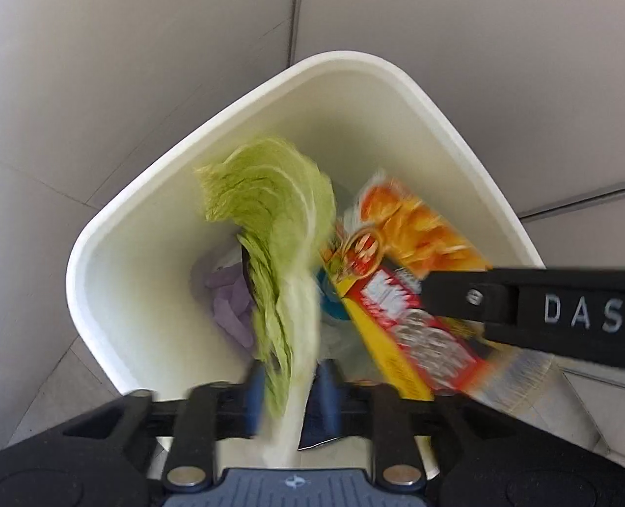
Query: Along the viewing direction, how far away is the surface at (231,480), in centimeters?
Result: 5.5 centimeters.
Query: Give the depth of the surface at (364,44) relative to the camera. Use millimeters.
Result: 288 millimeters.
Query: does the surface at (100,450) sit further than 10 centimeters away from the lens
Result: No.
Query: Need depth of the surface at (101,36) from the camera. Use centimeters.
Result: 16.8 centimeters.
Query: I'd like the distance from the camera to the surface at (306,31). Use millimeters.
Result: 320 millimeters.
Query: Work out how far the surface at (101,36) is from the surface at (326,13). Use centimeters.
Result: 20.0 centimeters.
